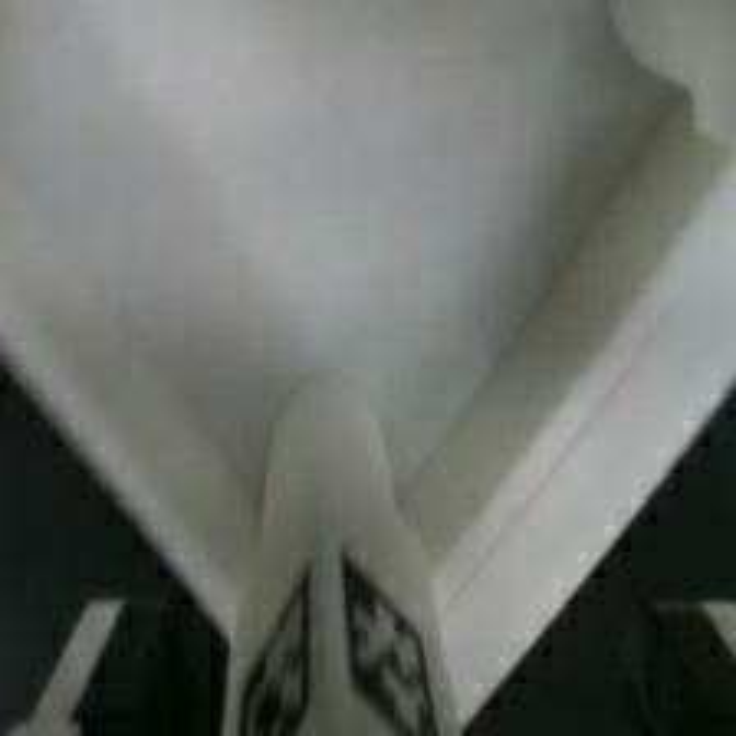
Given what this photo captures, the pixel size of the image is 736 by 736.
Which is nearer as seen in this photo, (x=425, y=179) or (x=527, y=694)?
(x=425, y=179)

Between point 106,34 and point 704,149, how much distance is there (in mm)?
139

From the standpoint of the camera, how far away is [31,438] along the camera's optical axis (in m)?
0.137

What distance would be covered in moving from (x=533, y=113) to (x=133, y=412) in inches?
4.15

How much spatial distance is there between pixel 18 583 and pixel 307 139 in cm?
10.8

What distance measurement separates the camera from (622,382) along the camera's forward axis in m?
0.121

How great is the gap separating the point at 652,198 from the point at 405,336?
6.4 centimetres

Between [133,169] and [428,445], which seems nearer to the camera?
[133,169]

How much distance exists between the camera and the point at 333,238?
5.22 inches

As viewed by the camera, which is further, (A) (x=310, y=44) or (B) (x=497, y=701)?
(B) (x=497, y=701)

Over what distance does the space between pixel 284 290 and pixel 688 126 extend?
10.5 centimetres

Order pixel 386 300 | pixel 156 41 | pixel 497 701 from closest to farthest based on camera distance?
1. pixel 156 41
2. pixel 386 300
3. pixel 497 701

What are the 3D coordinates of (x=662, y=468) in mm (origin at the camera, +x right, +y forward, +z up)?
(70, 127, -15)

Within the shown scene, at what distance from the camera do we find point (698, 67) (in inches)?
4.49

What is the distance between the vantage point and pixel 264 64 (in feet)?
0.398

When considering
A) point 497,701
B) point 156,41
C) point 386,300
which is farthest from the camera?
point 497,701

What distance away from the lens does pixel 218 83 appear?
121mm

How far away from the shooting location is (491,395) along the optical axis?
14.0 centimetres

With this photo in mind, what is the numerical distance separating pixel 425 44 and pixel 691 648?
9.0 cm

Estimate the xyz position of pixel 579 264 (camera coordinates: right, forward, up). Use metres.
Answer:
(0.054, 0.137, 0.014)

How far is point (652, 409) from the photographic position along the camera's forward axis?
4.85 inches

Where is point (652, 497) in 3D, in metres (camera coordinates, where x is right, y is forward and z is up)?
(0.089, 0.167, -0.024)

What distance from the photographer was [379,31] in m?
0.123
